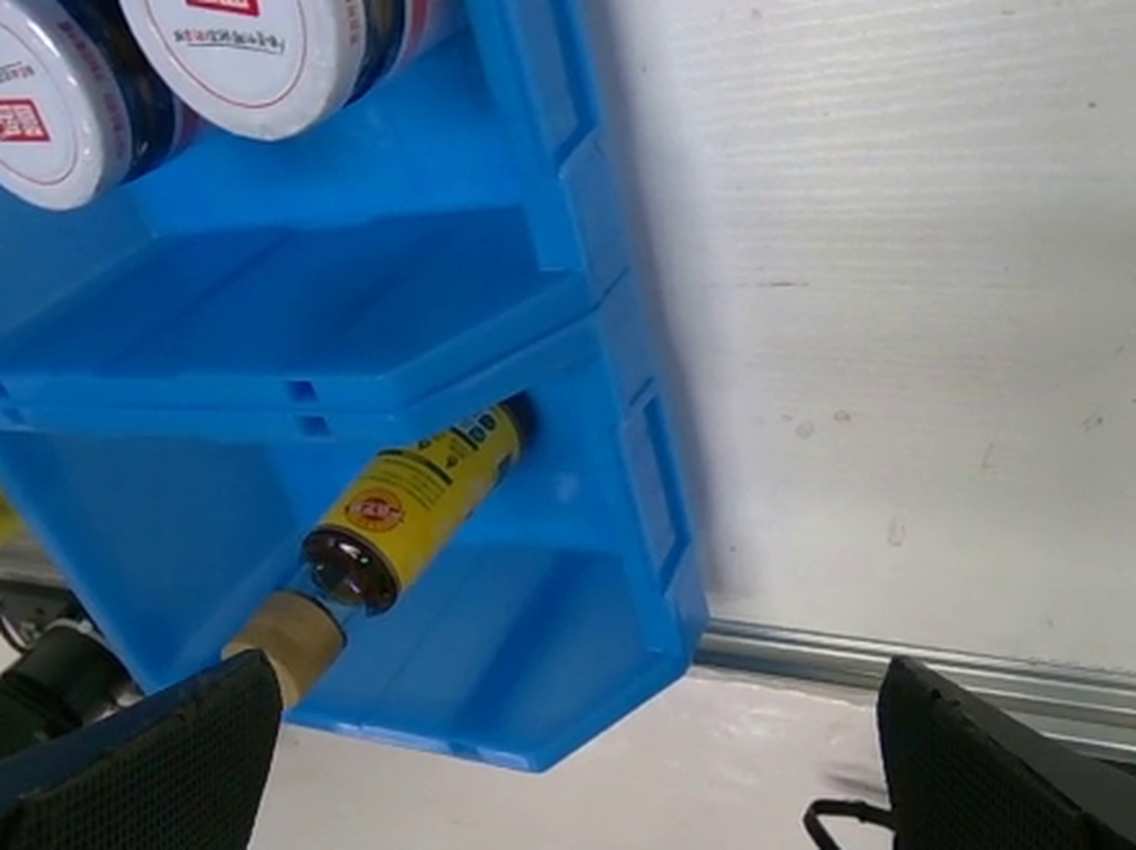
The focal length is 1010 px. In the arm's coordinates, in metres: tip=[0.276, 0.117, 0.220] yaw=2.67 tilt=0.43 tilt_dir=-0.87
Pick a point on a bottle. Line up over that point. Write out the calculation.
Bottle: pixel (271, 24)
Spot straight below the gripper: (878, 179)
Offset right in the image ≈ -0.125 m
Offset up in the image ≈ 0.052 m
Image right, in the arm's axes = (cos(yaw), sin(yaw)) = (cos(2.67), sin(2.67)) = (-0.891, 0.454)
Image up, in the arm's axes = (-sin(yaw), cos(yaw)) = (-0.454, -0.891)
Move = offset right · image right + offset up · image up = -0.125 · (-0.891, 0.454) + 0.052 · (-0.454, -0.891) = (0.088, -0.103) m
Goal = tip + move = (0.276, 0.117) + (0.088, -0.103) = (0.364, 0.014) m
Length of the move = √(0.088² + (-0.103)²) = 0.135 m
Already lined up (within 0.02 m)? 0.135 ≥ 0.02, so no
